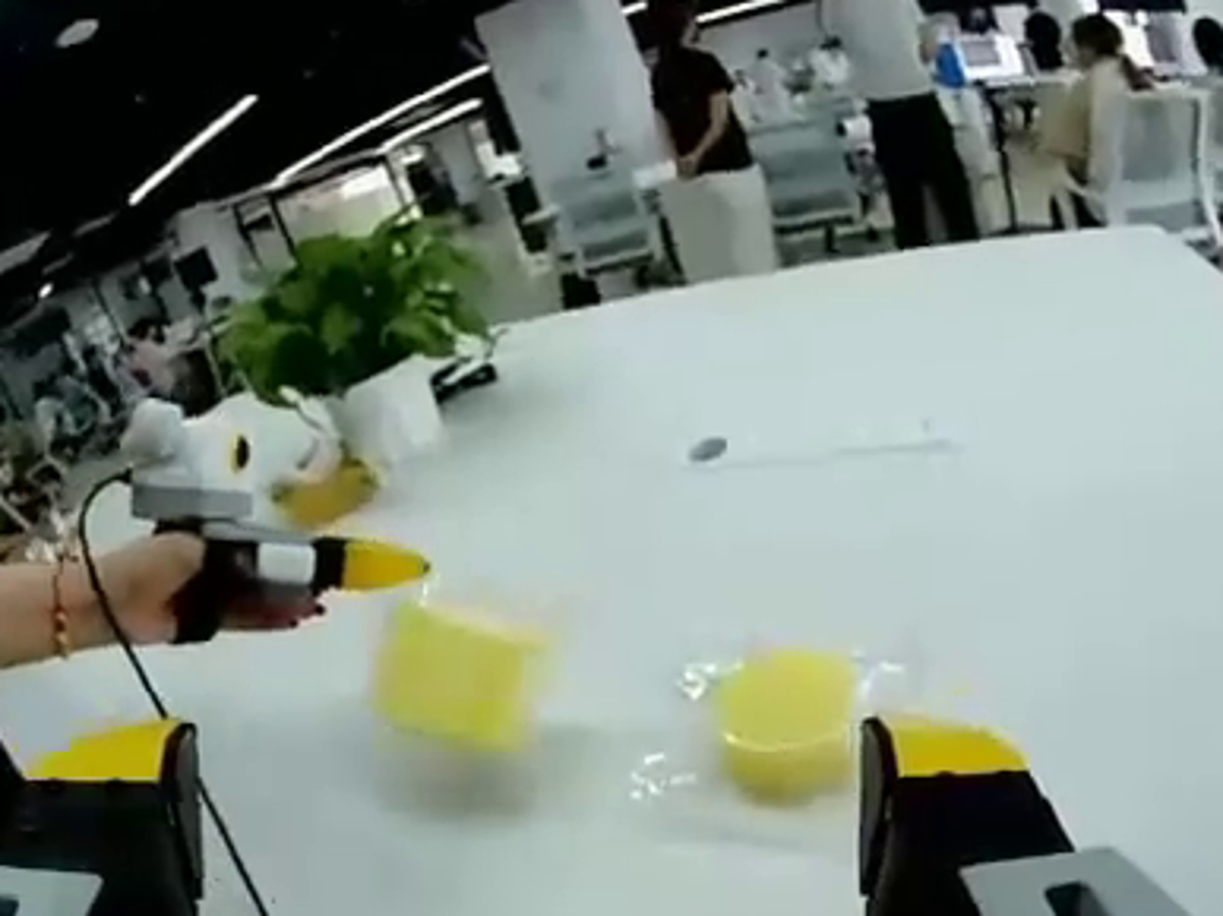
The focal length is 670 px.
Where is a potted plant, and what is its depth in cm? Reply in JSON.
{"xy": [346, 330], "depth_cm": 74.5}
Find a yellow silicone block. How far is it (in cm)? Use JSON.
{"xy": [788, 702], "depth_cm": 29.6}
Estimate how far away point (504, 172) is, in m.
5.332
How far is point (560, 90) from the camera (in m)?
5.004
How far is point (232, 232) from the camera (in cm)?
515.1
